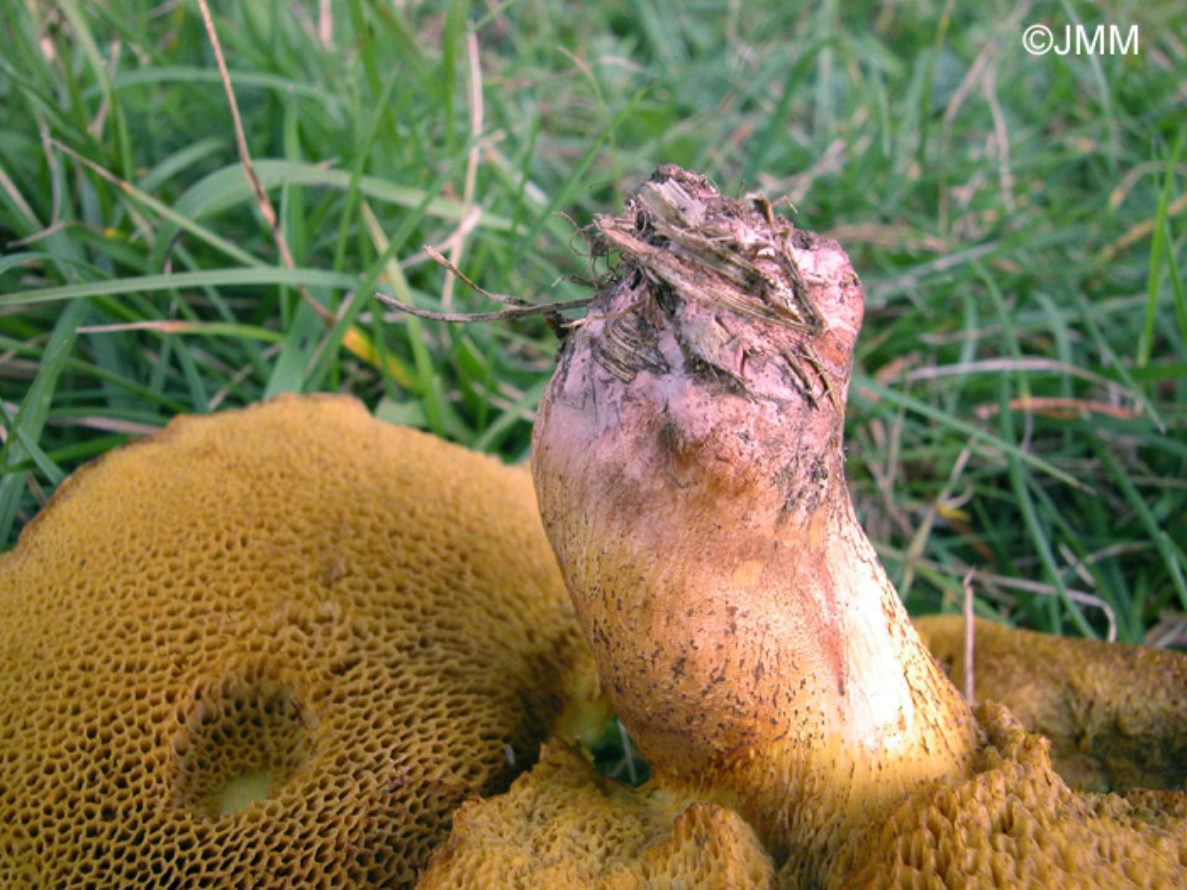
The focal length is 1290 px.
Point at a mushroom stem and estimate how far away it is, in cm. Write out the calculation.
Position in the image: (736, 522)
Endpoints: (650, 182), (823, 868)
Size in pixels = sqrt((823 - 650)^2 + (868 - 182)^2) = 707 px
Actual size: about 6.5 cm
Distance = focal length * actual size / size in pixels = 1290 * 6.5 / 707 = 11.9 cm
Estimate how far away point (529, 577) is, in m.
0.155
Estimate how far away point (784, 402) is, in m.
0.114
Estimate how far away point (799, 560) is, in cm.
11.9
